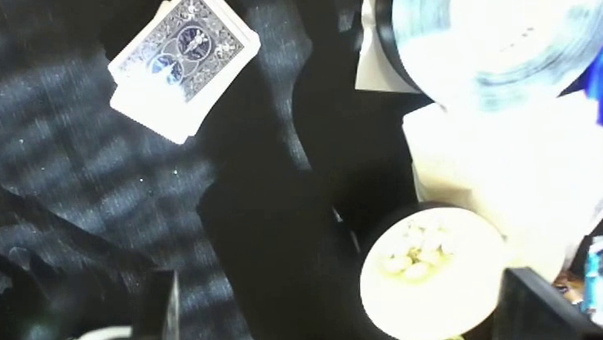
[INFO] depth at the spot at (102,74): 44.6 centimeters.
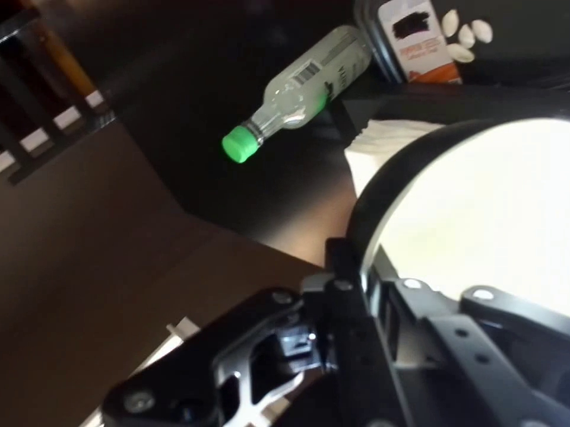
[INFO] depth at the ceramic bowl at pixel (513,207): 18.9 centimeters.
